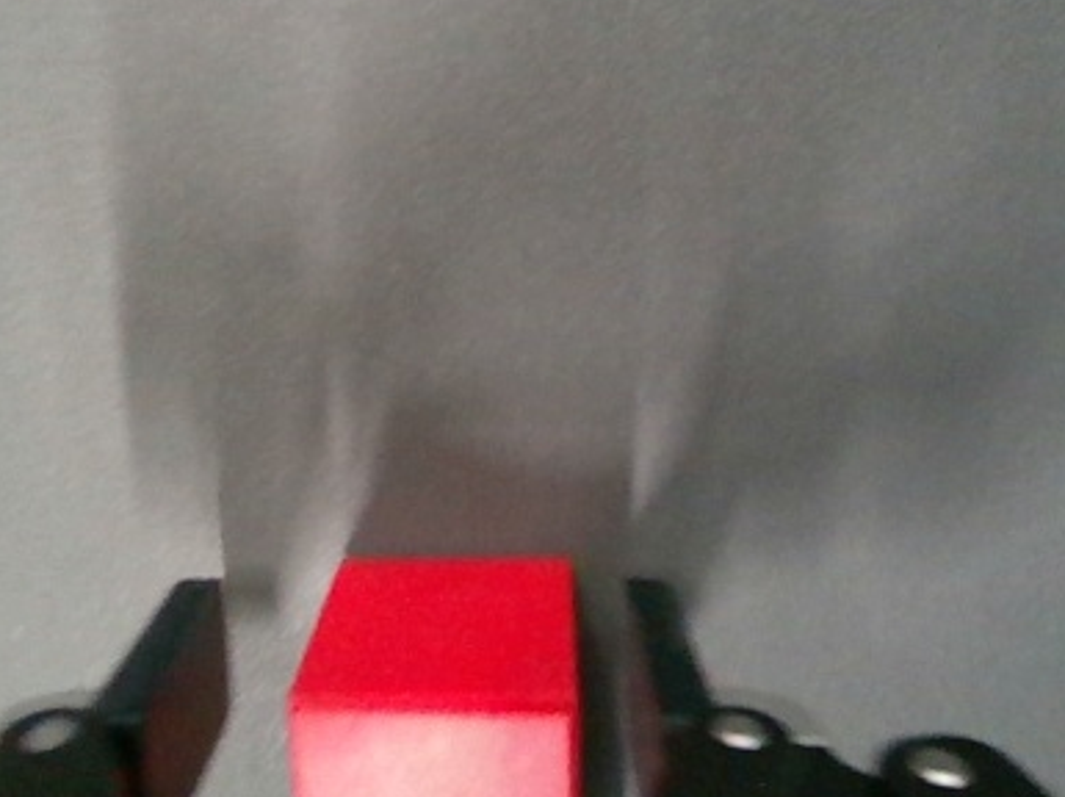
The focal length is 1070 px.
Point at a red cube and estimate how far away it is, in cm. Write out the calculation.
Pixel: (435, 695)
Endpoints: (291, 744), (579, 744)
Apparent size = 579 - 291 = 288 px
Physical size ~ 3.3 cm
Distance = focal length * physical size / apparent size = 1070 * 3.3 / 288 = 12.3 cm
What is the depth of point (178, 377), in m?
0.160
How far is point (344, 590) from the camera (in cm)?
14.7
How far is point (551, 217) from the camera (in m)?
0.151
